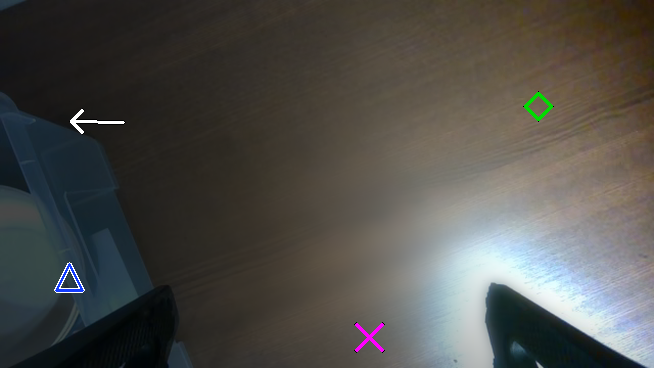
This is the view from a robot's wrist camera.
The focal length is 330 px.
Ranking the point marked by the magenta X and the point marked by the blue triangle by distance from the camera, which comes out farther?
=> The point marked by the magenta X is the more distant one.
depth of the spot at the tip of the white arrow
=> Maybe 41.2 cm.
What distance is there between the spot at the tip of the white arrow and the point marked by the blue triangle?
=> 23.4 cm
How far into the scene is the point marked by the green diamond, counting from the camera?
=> That's 41.2 cm.
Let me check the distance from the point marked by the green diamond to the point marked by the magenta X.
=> About 35.6 cm.
